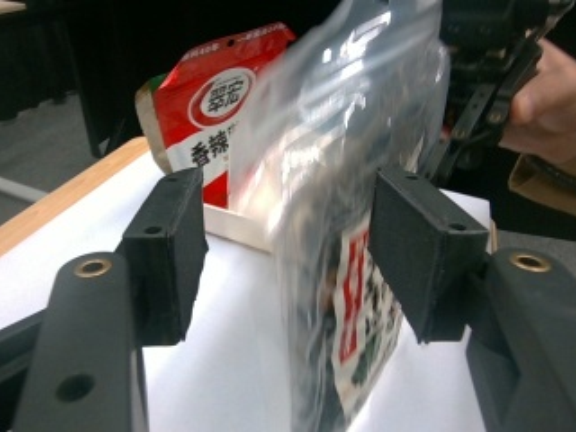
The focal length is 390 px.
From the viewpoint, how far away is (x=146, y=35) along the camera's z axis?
50.34 inches

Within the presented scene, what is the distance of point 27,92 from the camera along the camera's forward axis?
6.989ft

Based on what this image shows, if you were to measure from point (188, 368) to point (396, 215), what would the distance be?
28.3 cm

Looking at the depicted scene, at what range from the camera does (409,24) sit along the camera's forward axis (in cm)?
16.2

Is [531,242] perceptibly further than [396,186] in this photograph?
Yes

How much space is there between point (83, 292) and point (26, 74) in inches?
102.66

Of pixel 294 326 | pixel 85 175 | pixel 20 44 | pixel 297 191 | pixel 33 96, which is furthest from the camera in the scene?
pixel 33 96

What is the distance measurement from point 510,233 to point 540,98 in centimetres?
148.7

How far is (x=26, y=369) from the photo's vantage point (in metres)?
0.063

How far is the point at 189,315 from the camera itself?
0.094m

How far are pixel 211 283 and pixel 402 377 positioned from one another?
0.200m

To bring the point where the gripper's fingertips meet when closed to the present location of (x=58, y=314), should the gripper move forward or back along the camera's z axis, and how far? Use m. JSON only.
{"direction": "back", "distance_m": 0.047}

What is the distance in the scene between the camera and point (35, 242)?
43.7 centimetres

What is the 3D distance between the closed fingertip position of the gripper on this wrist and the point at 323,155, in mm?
34

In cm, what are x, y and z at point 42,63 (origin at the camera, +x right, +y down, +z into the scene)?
(-141.7, -87.9, 215.8)

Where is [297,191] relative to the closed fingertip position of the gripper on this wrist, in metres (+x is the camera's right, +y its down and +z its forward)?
(0.005, -0.004, 0.023)

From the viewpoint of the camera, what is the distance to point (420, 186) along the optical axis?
10.2 centimetres

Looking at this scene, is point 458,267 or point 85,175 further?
point 85,175

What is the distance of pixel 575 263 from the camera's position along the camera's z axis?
1.462m

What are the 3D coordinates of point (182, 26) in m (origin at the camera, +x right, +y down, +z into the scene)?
(-0.339, -0.611, 1.233)

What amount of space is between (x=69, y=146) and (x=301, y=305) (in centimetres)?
216.7

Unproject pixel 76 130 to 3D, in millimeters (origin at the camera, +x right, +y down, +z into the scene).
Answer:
(-1180, -478, 2105)

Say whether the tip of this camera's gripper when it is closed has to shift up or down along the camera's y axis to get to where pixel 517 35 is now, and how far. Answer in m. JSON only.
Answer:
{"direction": "up", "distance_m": 0.109}

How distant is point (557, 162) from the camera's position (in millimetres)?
363

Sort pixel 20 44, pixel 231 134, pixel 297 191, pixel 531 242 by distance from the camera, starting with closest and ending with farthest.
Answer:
1. pixel 297 191
2. pixel 231 134
3. pixel 531 242
4. pixel 20 44

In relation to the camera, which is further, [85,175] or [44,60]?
[44,60]
